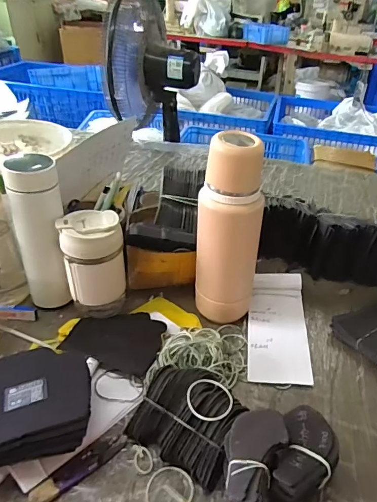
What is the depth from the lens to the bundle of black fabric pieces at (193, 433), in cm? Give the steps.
Opposite edges: (133, 413), (224, 476)
Actual span parallel to the image plane ≈ 12.6 cm
Span in the image = sqrt((224 - 133)^2 + (476 - 413)^2) = 111 px
Focal length ≈ 390 px
Distance = focal length * actual span / span in the image = 390 * 12.6 / 111 = 44.3 cm
